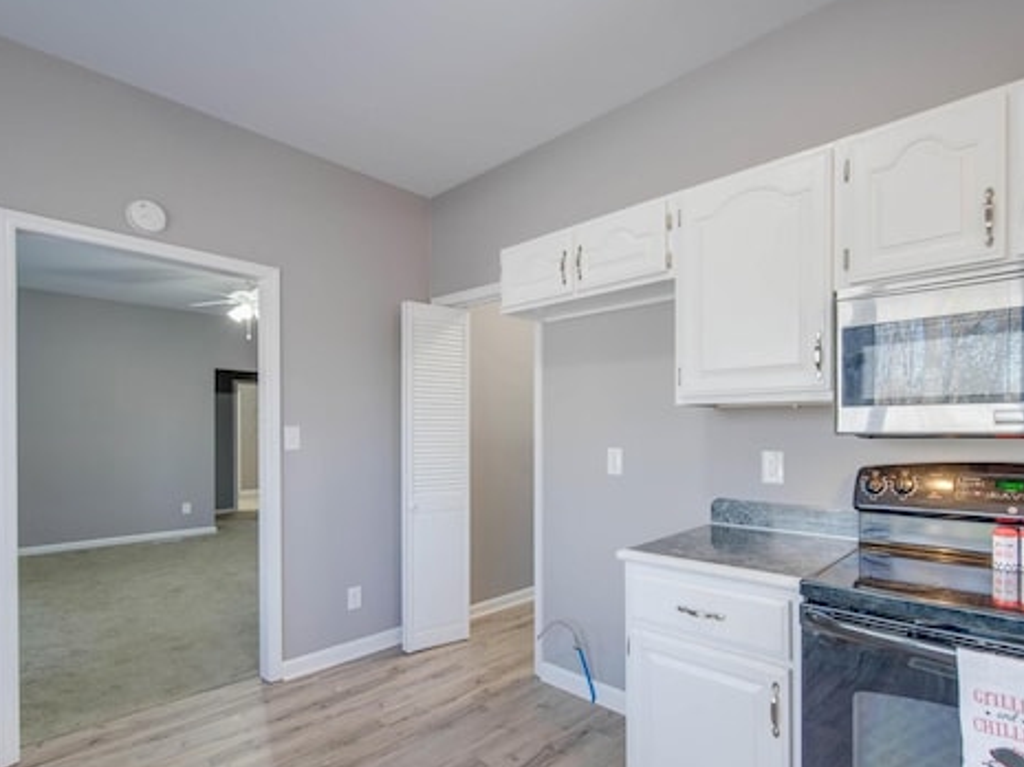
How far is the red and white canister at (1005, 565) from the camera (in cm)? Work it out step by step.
Edge pixels: (1005, 523), (1005, 605)
Physical size ~ 20.1 cm
Apparent size = 605 - 523 = 82 px
Focal length ~ 610 px
Depth = focal length * physical size / apparent size = 610 * 20.1 / 82 = 149.5 cm
